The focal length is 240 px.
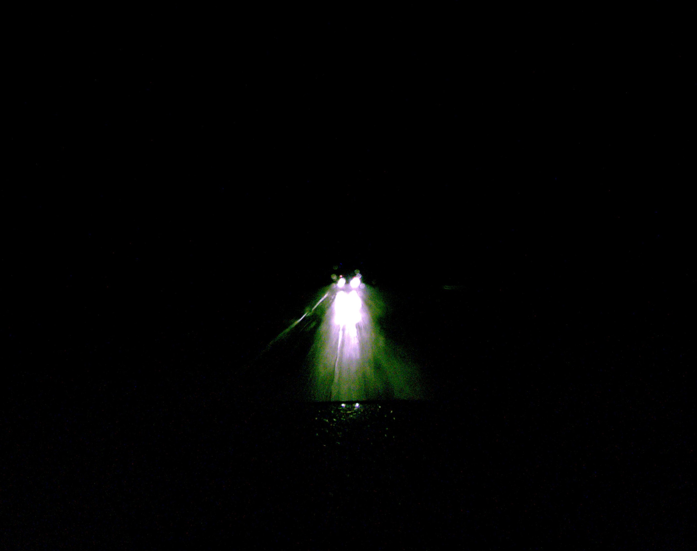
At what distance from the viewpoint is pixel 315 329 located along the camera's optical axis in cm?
797

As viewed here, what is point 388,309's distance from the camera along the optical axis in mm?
11931

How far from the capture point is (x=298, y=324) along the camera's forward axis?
858cm

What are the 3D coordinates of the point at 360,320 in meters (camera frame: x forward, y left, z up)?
(9.30, -0.41, -1.59)

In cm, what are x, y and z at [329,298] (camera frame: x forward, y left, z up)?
(1892, 162, -155)

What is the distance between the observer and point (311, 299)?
1709cm

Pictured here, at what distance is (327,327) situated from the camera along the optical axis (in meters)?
8.16

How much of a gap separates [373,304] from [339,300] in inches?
141

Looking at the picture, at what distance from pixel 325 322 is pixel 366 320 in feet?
5.06

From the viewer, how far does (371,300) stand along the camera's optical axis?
628 inches

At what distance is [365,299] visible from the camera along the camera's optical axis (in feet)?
56.7

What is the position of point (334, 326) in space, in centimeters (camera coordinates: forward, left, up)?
(821, 52, -162)

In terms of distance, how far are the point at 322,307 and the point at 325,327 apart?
5248 mm

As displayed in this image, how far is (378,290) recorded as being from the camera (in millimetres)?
25840

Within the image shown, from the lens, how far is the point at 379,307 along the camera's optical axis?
503 inches
